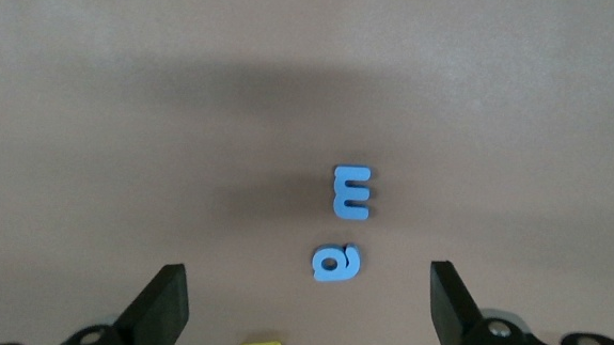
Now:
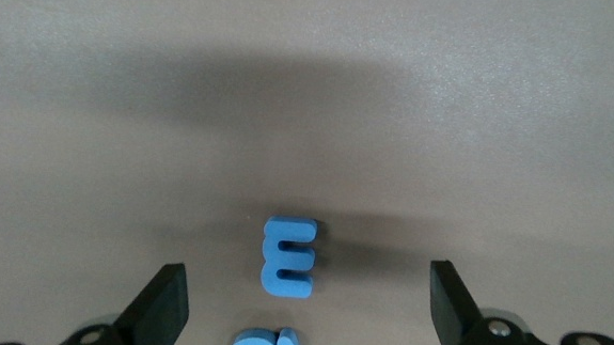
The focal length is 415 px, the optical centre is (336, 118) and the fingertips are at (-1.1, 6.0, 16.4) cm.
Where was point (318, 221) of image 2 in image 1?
[372, 166]
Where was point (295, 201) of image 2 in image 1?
[354, 153]
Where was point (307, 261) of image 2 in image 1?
[364, 194]
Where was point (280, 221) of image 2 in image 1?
[346, 166]
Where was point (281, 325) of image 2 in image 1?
[347, 240]
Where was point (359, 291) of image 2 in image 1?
[401, 214]
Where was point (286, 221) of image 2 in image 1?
[350, 166]
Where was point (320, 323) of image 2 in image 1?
[374, 238]
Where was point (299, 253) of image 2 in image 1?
[359, 188]
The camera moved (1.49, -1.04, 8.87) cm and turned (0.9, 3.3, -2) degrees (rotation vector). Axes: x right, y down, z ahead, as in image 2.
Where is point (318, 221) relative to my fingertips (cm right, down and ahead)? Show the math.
Match in image 1: (372, 166)
Lens distortion: small
With the camera's turn undone = (372, 166) rotated by (-0.9, -3.3, 2) degrees = (346, 173)
Disparity in y = 173 - 221 = -48 px
Pixels from centre = 173 - 118 = 55 px
Depth = (focal length · move down - pixels from centre · move ahead) / disparity = (415 · (-1.04) - 55 · 8.87) / (-48) = (-431.6 - 487.85) / (-48) = -919.45 / (-48) = 19.2 cm
Right of the camera = (x - centre x) · depth / focal length = (318 - 336) · 19.2 / 415 = -0.8 cm
Down from the camera = (y - centre y) · depth / focal length = (221 - 118) · 19.2 / 415 = 4.8 cm
Offset = (right, down, depth) - fingertips = (-0.8, 4.8, 19.2) - (-1.1, 6.0, 16.4) = (0.3, -1.2, 2.8) cm
Between the fingers? no
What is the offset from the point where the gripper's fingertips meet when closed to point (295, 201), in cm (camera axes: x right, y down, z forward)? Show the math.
Match in image 1: (354, 153)
Lens distortion: small
With the camera's turn undone = (354, 153) rotated by (-0.9, -3.3, 2) degrees = (329, 160)
Disparity in y = 160 - 201 = -41 px
Pixels from centre = 160 - 118 = 42 px
Depth = (focal length · move down - pixels from centre · move ahead) / disparity = (415 · (-1.04) - 42 · 8.87) / (-41) = (-431.6 - 372.54) / (-41) = -804.14 / (-41) = 19.6 cm
Right of the camera = (x - centre x) · depth / focal length = (295 - 336) · 19.6 / 415 = -1.9 cm
Down from the camera = (y - centre y) · depth / focal length = (201 - 118) · 19.6 / 415 = 3.9 cm
Offset = (right, down, depth) - fingertips = (-1.9, 3.9, 19.6) - (-1.1, 6.0, 16.4) = (-0.8, -2.1, 3.2) cm
Between the fingers? no
